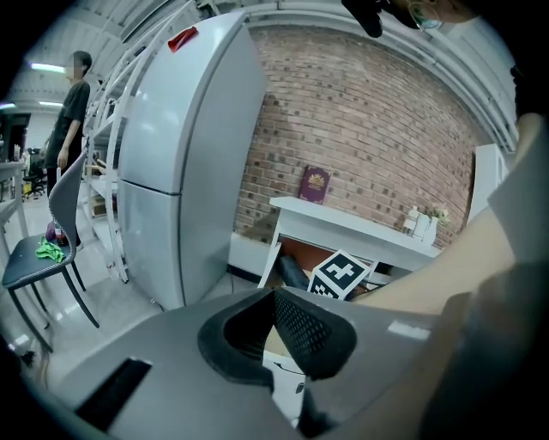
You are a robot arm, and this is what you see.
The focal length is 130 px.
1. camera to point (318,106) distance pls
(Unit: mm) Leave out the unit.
699
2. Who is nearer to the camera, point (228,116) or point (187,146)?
point (187,146)
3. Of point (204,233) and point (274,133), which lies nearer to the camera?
point (204,233)
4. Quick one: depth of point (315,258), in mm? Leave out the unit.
391
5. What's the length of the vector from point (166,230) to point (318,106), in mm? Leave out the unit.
1129
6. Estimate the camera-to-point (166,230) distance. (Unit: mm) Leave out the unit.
390
